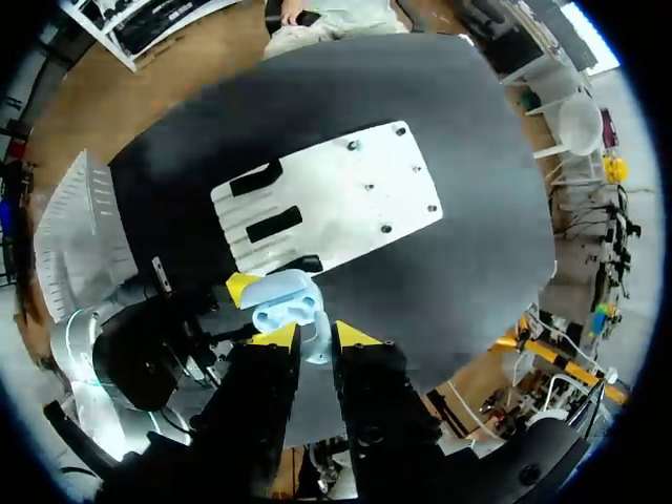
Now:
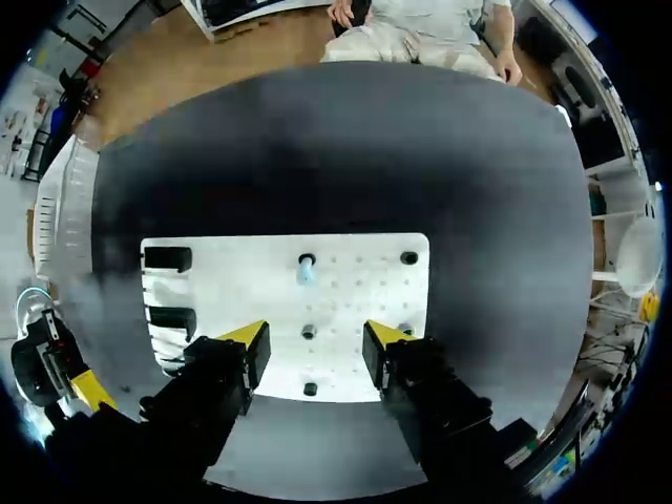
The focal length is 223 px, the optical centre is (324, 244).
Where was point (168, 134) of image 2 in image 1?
[200, 114]
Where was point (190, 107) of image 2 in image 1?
[213, 92]
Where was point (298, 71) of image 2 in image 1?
[290, 55]
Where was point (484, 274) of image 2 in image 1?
[442, 135]
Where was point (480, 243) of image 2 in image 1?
[431, 120]
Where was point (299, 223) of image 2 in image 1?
[335, 132]
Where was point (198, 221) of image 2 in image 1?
[263, 154]
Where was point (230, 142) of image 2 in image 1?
[266, 103]
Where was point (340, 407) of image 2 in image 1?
[407, 243]
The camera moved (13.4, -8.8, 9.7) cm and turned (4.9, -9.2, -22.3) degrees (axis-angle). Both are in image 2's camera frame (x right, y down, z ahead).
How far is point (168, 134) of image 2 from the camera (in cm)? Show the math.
Match in image 1: (200, 114)
Lens distortion: too large to triangulate
Estimated depth ≈ 20.1 cm
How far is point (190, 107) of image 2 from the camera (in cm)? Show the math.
Match in image 1: (213, 92)
Lens distortion: too large to triangulate
Estimated depth ≈ 20.0 cm
